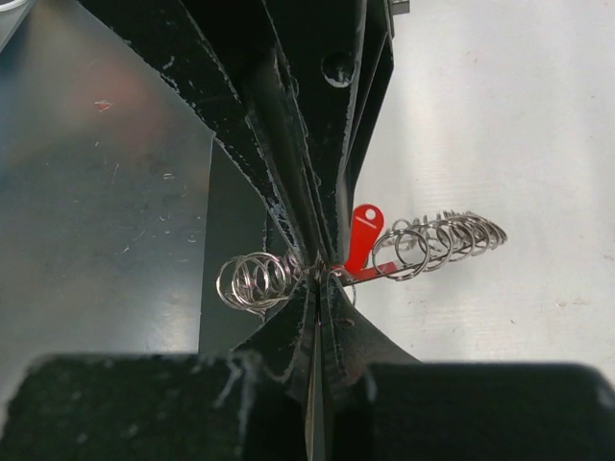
**How much distance lies between point (301,291) and point (349,103), point to point, in cm? Number only.**
5.4

**How much distance lies between point (543,153) and point (207,166), point to point, in cm? Number only.**
32.7

**How much distance lies between point (242,31) and point (610,40), point to point, in cm? Number only.**
40.7

**How much further from the camera does point (124,352) appear to be than point (543,153), in cm? Number only.**
7.3

**what depth is point (242,31) at
[cm] Number only.**
9.8

**Compared with point (207,166), is point (301,291) closer to the camera?**
Yes.

**Which one's nearer, point (349,103) or point (610,40)?**
point (349,103)

